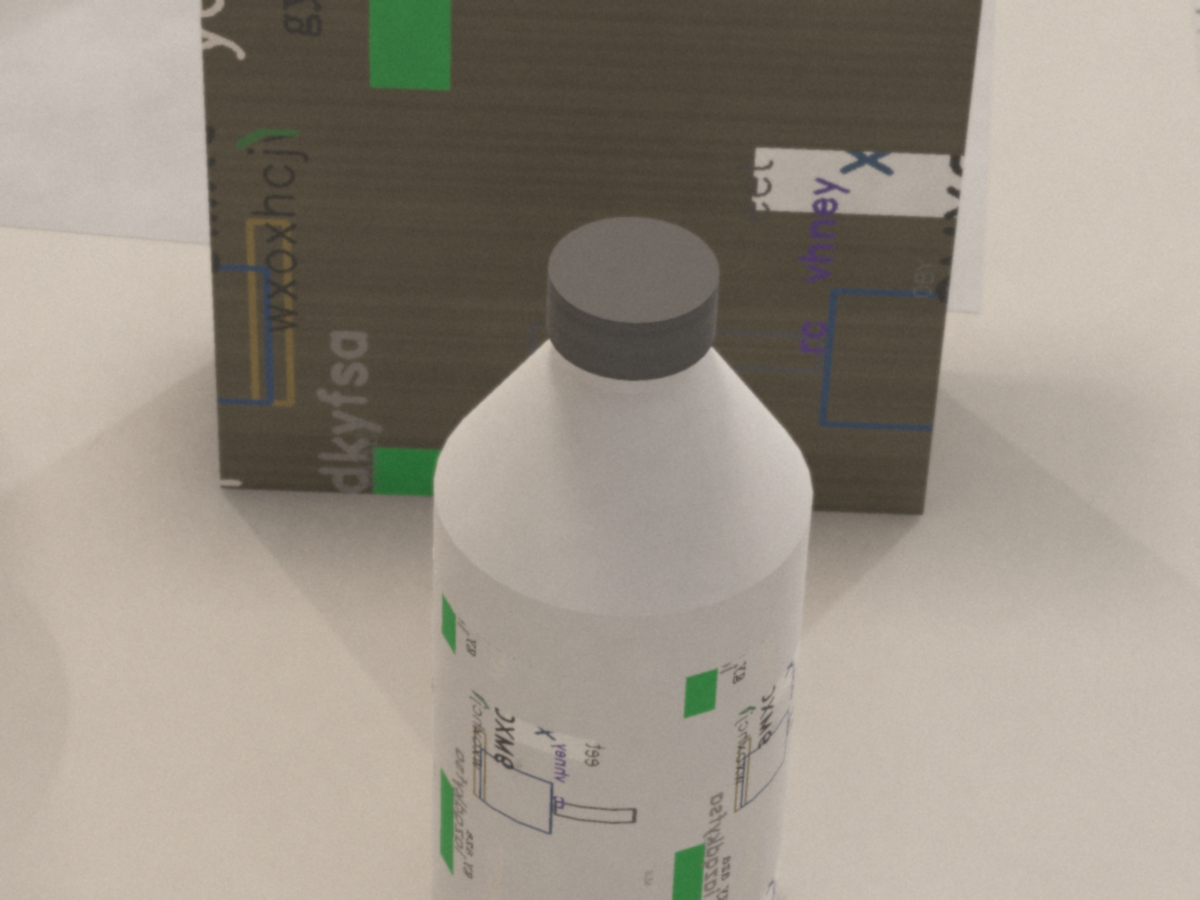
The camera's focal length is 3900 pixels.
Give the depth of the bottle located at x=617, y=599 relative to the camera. Close to 0.689 m.
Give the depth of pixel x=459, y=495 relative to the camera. Close to 0.704 m.
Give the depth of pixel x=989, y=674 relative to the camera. Close to 0.848 m.
